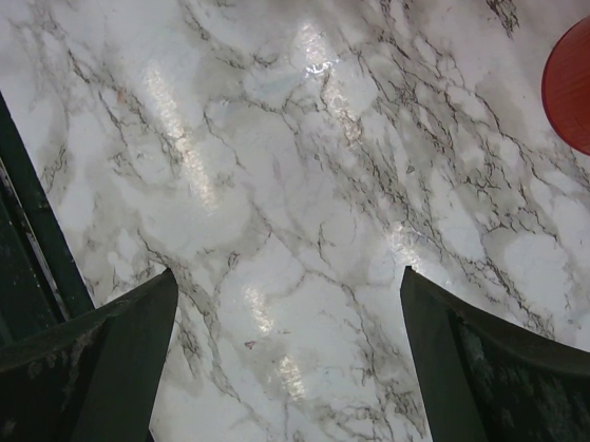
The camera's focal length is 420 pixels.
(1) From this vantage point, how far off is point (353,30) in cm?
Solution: 31 centimeters
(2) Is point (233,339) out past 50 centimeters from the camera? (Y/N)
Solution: N
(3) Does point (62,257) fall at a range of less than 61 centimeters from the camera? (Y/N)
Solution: Y
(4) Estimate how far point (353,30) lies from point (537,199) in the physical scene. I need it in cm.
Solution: 19 centimeters
